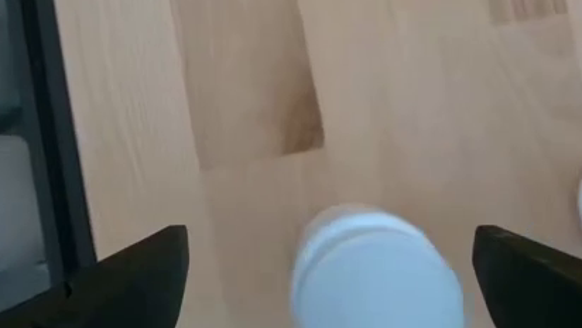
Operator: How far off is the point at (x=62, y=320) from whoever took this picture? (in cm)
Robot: About 6.2 centimetres.
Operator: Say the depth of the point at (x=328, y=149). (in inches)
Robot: Its depth is about 6.5 inches.
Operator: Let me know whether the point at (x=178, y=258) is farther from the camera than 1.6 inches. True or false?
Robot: True.
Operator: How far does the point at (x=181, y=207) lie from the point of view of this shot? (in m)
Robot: I'd say 0.168 metres.
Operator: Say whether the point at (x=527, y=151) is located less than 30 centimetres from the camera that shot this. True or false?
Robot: True.
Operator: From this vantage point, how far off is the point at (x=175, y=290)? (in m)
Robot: The depth is 0.097 metres.
